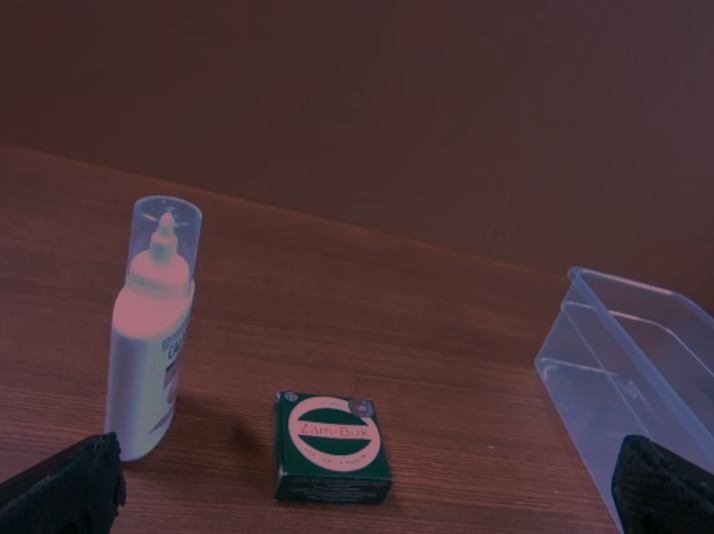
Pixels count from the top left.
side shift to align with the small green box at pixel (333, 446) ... left: 2.2 cm
